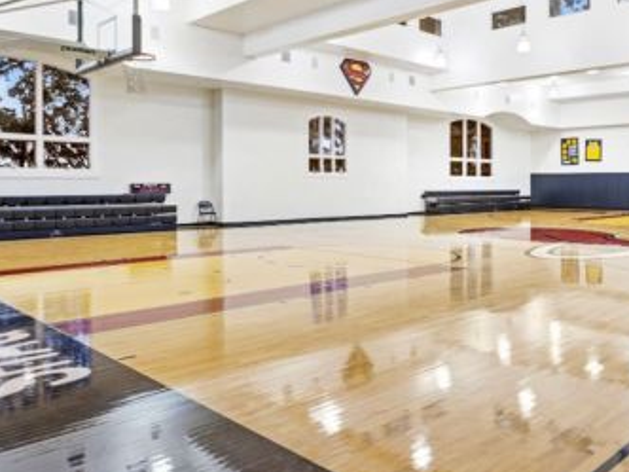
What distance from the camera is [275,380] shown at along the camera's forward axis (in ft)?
10.3

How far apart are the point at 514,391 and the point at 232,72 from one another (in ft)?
31.3

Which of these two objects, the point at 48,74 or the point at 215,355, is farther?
the point at 48,74

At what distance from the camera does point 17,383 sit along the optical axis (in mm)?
3189

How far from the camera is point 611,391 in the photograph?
2.78m

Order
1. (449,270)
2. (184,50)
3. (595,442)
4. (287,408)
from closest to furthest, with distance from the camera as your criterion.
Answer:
(595,442) < (287,408) < (449,270) < (184,50)

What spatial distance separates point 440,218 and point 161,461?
12.7 metres

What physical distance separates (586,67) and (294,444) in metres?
11.5

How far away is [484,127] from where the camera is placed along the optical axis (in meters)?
18.2

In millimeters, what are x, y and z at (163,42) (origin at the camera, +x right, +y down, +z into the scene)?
(-2476, -3241, 10421)

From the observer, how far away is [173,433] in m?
2.55

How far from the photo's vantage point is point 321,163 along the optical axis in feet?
45.8

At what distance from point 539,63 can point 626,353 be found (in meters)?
10.5

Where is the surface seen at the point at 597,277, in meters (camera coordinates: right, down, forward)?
(2.75, 0.40, 5.79)

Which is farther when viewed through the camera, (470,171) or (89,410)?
(470,171)

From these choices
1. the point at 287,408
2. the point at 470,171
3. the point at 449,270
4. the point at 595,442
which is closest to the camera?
the point at 595,442

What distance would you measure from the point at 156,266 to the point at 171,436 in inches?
186

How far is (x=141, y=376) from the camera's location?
3.24m

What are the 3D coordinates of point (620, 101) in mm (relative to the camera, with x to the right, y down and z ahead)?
(8813, -3861, 16782)

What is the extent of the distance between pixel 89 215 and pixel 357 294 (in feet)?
23.1

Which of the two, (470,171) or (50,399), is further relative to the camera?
(470,171)

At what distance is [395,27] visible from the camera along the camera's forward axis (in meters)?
13.1

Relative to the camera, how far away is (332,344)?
3734mm
